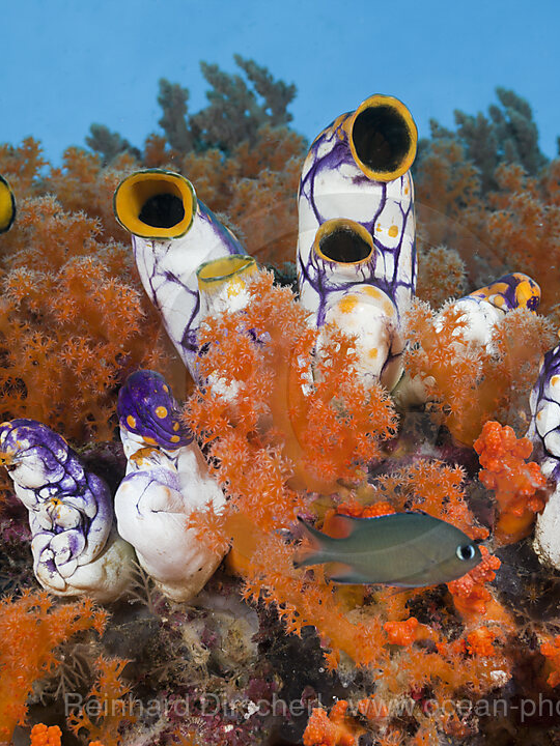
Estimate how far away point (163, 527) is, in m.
0.619
